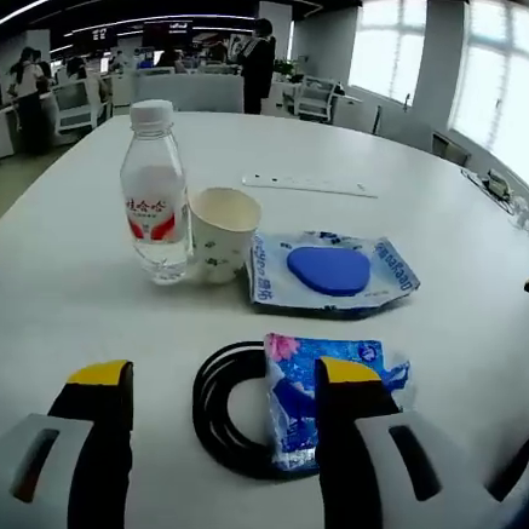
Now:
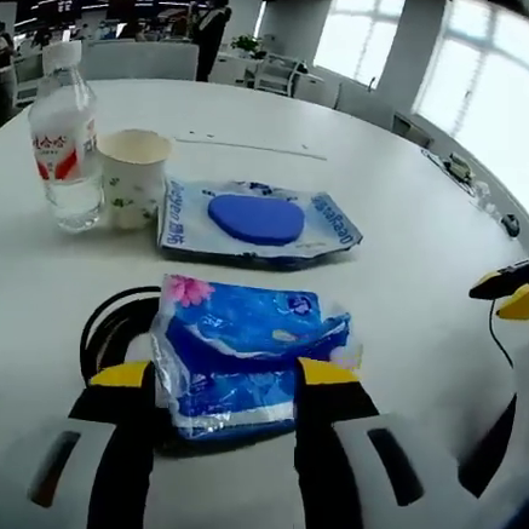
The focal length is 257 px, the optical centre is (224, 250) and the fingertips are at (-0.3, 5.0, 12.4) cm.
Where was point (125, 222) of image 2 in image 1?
[216, 277]
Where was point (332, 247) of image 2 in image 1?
[395, 294]
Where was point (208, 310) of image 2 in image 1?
[298, 363]
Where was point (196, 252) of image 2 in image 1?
[284, 307]
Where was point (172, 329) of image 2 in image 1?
[277, 383]
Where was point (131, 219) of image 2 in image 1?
[222, 275]
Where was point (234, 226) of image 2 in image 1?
[313, 280]
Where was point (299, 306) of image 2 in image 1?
[367, 354]
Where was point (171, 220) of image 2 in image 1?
[258, 276]
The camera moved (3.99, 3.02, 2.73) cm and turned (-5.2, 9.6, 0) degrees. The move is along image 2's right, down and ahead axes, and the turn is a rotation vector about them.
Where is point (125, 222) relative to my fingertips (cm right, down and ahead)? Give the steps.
Match in image 1: (216, 277)
Lens distortion: too large to triangulate
Estimated depth ≈ 22.1 cm
Right of the camera ≈ -9.0 cm
Down from the camera ≈ -2.6 cm
From the fingertips = (right, down, depth) − fingertips = (-9.0, -2.6, 22.1) − (-0.3, 5.0, 12.4) = (-8.7, -7.6, 9.7) cm
Would closing now pinch that exact spot? no
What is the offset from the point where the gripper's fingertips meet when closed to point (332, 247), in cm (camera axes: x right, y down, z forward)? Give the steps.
Match in image 1: (395, 294)
Lens distortion: too large to triangulate
Estimated depth ≈ 24.7 cm
Right of the camera ≈ 11.1 cm
Down from the camera ≈ -0.3 cm
From the fingertips = (right, down, depth) − fingertips = (11.1, -0.3, 24.7) − (-0.3, 5.0, 12.4) = (11.4, -5.3, 12.3) cm
Would closing now pinch that exact spot? no
